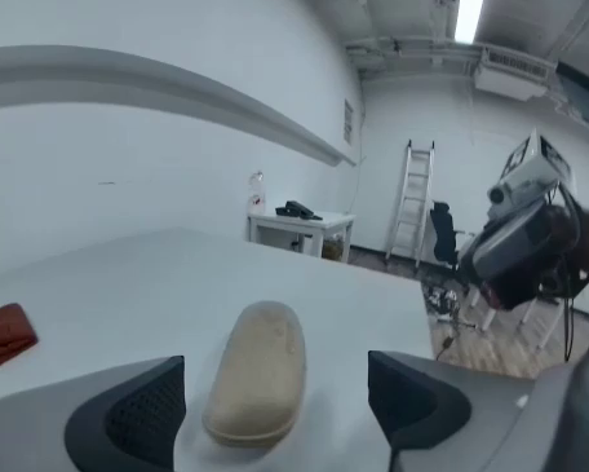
[INFO] relative depth pixel (299,182) wrt pixel (320,215) (m): 0.34
[INFO] camera range to pixel (390,246) (m): 2.74
[INFO] distance between pixel (299,182) and pixel (258,261) (m): 1.45
[INFO] viewer distance to pixel (268,159) (m): 1.40
[INFO] pixel (258,261) camera depth (m): 0.48
